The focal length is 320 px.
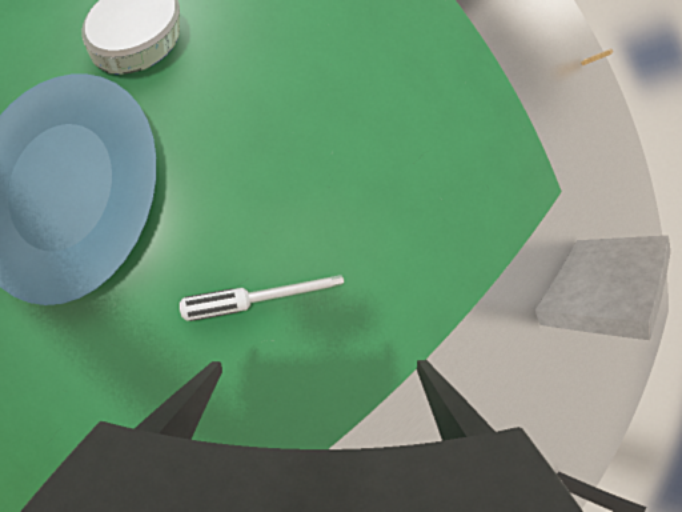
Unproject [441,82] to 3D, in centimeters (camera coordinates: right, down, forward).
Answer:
(11.6, -20.1, 32.6)

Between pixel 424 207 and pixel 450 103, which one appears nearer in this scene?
pixel 424 207

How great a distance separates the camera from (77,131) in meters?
0.182

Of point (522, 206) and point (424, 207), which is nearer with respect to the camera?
point (424, 207)

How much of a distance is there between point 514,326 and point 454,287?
1.311 meters

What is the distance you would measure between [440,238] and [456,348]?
3.457 ft

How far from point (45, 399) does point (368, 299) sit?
0.979 ft

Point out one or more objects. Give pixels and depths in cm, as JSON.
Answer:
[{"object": "can", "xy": [131, 34], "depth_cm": 16.9}, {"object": "plate", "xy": [71, 187], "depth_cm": 18.2}, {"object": "screwdriver", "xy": [243, 299], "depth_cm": 22.4}]

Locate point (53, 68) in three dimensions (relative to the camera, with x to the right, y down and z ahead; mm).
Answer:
(-250, -163, 169)

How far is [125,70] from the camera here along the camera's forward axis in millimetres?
190

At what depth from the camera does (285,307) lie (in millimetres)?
253

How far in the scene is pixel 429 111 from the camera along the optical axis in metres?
0.316

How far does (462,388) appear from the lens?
1241 millimetres

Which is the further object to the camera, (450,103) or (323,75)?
(450,103)

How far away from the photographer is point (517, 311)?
54.59 inches

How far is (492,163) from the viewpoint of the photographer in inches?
13.88

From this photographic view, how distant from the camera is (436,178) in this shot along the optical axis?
1.035 feet

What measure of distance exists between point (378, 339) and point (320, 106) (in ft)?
0.708
